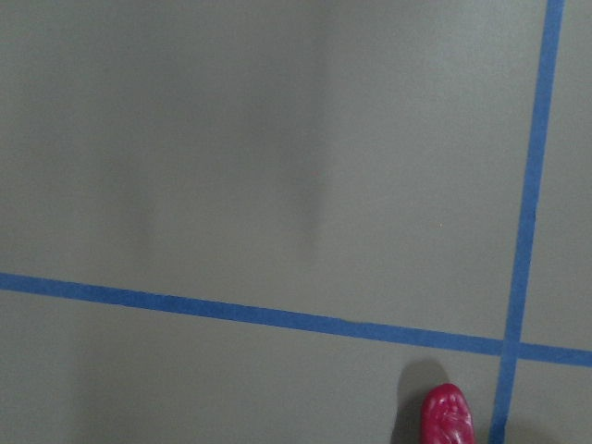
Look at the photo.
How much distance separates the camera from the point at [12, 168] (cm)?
25.3 cm from the camera.
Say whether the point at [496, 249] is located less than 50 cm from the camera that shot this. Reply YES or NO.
YES
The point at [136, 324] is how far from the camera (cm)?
I'd say 25.7 cm.
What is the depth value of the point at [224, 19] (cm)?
25.1 cm.
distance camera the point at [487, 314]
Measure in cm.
I'd say 25.7 cm.
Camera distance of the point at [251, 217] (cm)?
It's roughly 25.5 cm from the lens.
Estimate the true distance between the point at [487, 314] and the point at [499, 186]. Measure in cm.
Straight line: 7.7 cm.
